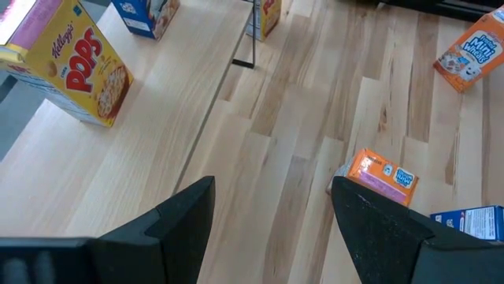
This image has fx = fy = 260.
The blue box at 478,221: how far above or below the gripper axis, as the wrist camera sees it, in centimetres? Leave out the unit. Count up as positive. -13.5
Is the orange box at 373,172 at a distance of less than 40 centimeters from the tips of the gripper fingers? Yes
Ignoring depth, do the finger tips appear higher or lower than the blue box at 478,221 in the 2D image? Higher
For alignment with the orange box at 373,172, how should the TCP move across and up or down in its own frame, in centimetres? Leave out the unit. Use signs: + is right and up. [13.0, -7.8]
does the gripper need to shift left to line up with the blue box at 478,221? No
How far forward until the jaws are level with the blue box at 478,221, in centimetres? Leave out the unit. 15.7
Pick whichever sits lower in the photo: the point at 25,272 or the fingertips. The point at 25,272
